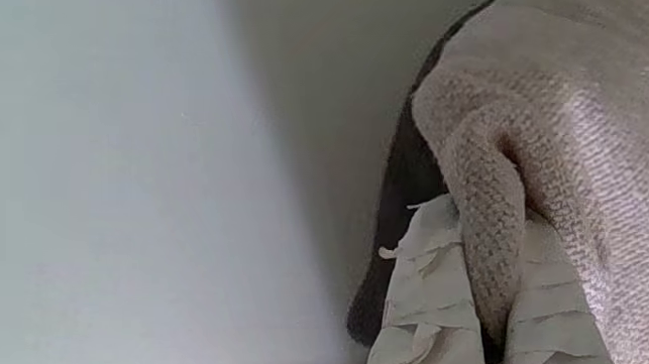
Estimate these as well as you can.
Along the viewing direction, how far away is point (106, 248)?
The depth is 27.9 cm.

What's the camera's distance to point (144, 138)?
Its depth is about 29.2 cm.

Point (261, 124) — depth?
That's 31.5 cm.

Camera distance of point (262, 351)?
About 30.6 cm from the camera.

